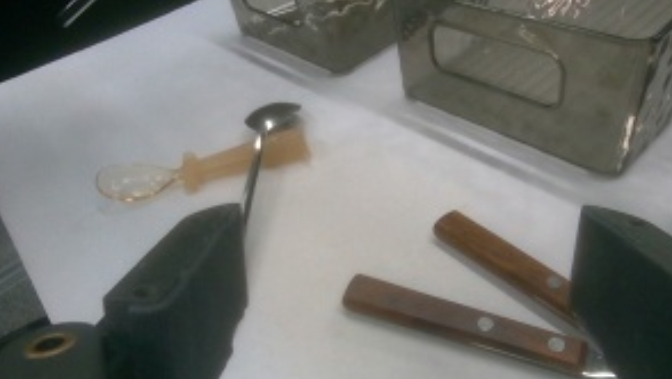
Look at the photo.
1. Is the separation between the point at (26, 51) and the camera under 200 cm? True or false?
true
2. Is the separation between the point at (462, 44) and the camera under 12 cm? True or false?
false
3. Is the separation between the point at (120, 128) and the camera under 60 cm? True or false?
true
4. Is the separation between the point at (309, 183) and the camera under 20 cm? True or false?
false
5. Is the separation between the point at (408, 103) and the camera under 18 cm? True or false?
false
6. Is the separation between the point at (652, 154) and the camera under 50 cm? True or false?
true
